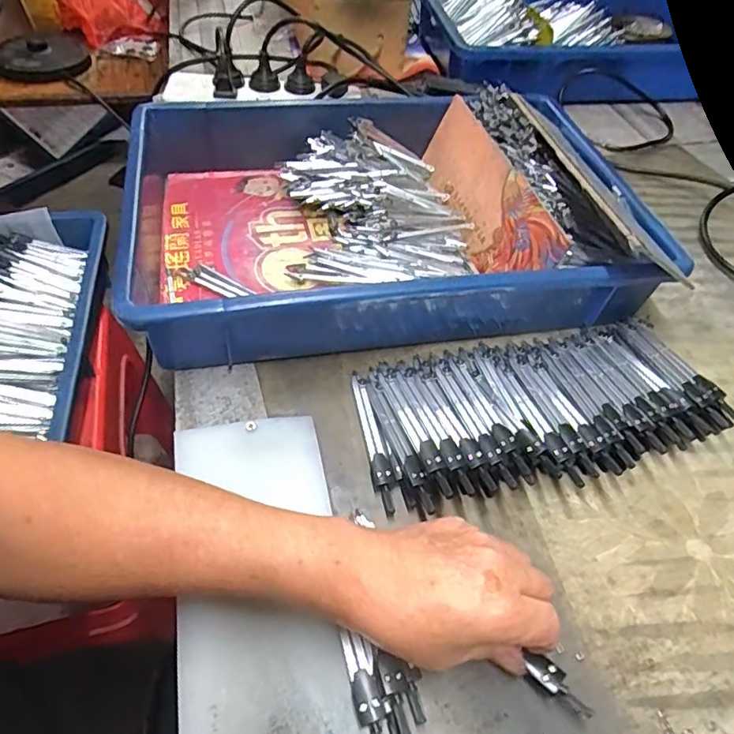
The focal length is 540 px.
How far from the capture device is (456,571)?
0.256 metres

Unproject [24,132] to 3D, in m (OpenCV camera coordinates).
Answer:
(-0.968, -0.664, 1.526)

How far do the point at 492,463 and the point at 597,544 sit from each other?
85 mm

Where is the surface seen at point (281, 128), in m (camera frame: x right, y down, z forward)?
(-0.086, -0.240, 0.543)

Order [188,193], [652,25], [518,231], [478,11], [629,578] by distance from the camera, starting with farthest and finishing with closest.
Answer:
[652,25] > [478,11] > [188,193] > [518,231] > [629,578]

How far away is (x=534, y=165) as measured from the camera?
18.18 inches

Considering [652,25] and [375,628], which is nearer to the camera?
[375,628]

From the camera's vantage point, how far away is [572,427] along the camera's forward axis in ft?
1.208

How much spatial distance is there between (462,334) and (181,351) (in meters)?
0.222

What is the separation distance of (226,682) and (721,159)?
0.727m

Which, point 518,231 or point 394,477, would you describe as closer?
point 394,477

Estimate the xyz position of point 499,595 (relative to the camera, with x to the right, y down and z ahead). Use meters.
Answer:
(0.061, 0.105, 0.248)

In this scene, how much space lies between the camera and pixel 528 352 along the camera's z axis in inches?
16.93

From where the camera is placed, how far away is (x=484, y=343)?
0.446 m

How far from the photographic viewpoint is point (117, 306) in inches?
13.22

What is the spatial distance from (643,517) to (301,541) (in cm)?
24.0

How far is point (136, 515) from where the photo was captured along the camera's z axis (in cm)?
24.5

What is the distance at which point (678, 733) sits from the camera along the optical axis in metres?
0.281

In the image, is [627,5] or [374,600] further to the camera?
[627,5]

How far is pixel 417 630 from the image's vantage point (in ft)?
0.813

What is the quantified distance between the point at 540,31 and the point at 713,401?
49.0 centimetres

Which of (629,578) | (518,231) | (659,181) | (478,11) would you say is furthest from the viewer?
(478,11)

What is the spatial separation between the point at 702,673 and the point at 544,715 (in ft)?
0.321
